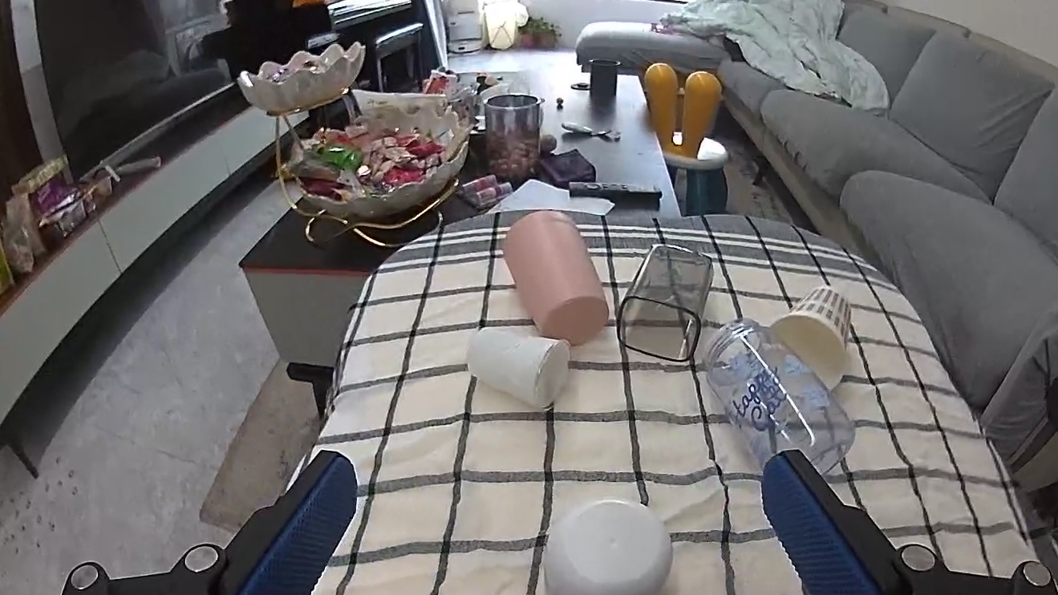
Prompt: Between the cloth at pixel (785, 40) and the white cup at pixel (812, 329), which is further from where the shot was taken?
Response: cloth

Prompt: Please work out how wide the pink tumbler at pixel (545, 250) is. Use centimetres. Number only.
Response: 6.5

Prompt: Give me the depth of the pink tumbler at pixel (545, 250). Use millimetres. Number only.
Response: 409

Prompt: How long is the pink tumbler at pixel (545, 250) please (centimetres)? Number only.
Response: 12.2

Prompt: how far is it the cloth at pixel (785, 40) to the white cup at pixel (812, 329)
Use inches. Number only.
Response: 87.2

